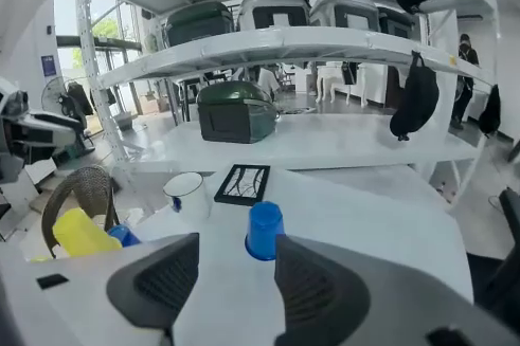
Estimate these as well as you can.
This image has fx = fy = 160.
depth reading for the green case (millimeters): 590
the upturned blue cup width across (millimeters): 51
